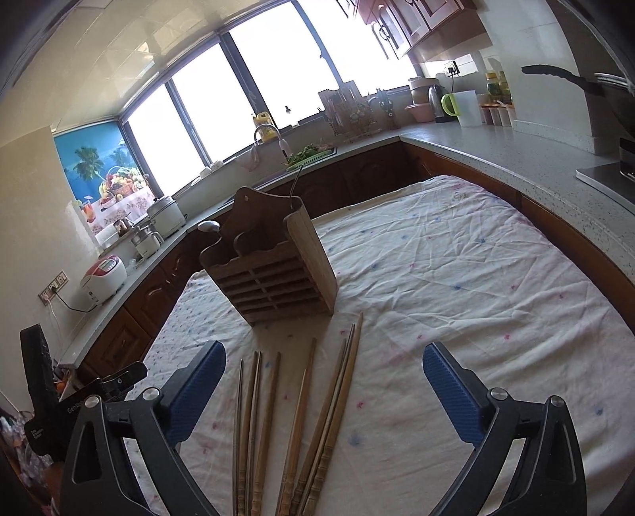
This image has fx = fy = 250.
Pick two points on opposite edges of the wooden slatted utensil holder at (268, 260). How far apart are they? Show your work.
True span ~ 18.5 cm
Edges: (235, 195), (289, 317)
Span in the image = sqrt((289 - 235)**2 + (317 - 195)**2) = 133 px
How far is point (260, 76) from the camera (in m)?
1.456
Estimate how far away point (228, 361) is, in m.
0.318
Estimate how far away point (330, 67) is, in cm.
139.1
